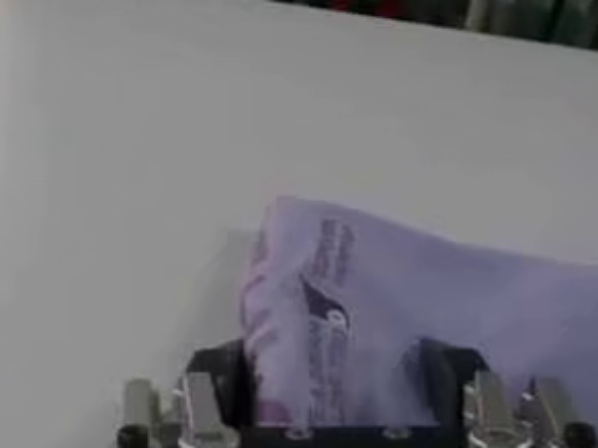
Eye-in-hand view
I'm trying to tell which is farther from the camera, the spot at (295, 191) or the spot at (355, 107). The spot at (355, 107)
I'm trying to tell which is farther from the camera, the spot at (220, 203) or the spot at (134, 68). The spot at (134, 68)
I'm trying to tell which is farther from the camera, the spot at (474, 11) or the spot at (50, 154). The spot at (474, 11)
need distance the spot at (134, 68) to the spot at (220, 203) ~5.7 inches
